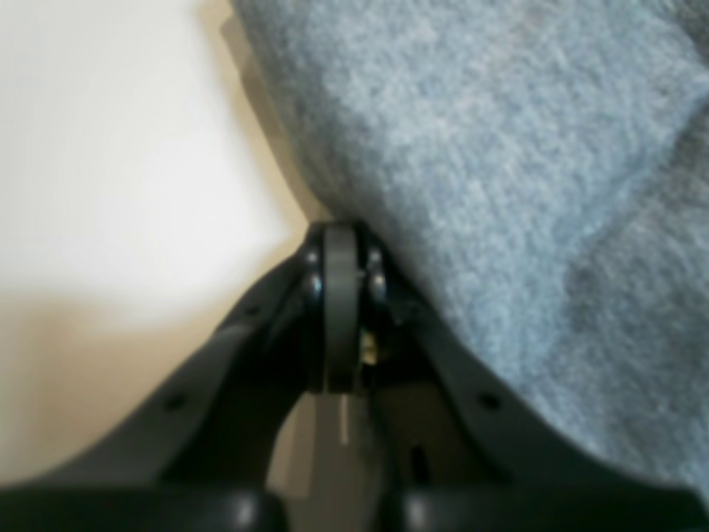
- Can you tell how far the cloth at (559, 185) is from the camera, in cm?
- Approximately 11.7 cm.
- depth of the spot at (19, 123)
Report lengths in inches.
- That's 4.3 in.
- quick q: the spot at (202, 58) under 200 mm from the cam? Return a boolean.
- true
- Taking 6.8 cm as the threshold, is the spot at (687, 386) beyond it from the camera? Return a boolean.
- true
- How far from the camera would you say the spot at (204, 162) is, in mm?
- The depth is 115 mm.
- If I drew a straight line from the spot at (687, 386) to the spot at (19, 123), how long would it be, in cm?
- Close to 20.9 cm.
